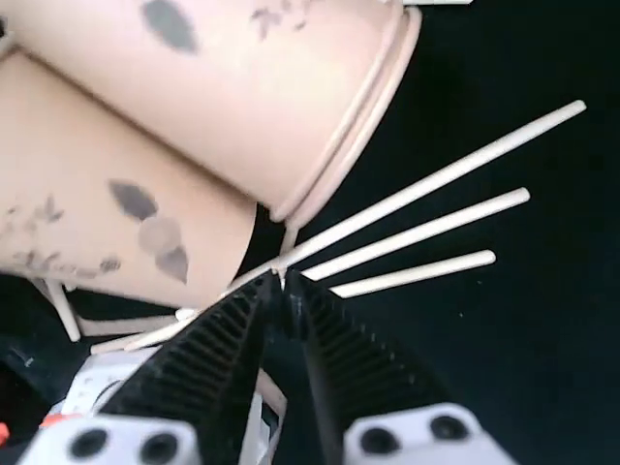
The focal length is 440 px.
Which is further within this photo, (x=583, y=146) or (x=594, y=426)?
(x=594, y=426)

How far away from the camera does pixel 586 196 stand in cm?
19.2

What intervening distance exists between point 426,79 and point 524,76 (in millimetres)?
38

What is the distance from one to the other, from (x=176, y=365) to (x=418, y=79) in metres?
0.139

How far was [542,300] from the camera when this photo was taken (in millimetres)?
210

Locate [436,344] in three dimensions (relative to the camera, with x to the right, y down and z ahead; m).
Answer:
(0.065, 0.059, 0.219)

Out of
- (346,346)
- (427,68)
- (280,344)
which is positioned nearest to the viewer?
(346,346)

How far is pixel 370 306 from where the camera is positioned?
0.211m

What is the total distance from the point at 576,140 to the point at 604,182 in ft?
0.080

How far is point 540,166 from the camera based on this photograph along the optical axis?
18.7cm

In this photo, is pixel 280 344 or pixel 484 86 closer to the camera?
pixel 484 86

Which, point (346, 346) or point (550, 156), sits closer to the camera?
point (346, 346)

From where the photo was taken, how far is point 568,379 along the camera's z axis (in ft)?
0.744

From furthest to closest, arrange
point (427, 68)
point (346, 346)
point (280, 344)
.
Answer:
point (280, 344) > point (427, 68) > point (346, 346)

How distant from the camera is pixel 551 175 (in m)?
0.188

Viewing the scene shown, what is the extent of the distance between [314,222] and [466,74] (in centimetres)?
8.6

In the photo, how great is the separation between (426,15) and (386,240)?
92mm

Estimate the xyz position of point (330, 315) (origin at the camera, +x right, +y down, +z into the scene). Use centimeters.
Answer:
(0.7, 2.3, 11.1)

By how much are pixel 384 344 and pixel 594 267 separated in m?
0.156

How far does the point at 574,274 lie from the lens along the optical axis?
0.674 ft

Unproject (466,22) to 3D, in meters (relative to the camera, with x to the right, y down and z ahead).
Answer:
(0.061, -0.077, 0.166)

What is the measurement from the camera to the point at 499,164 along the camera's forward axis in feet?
0.611

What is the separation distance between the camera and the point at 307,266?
203 mm
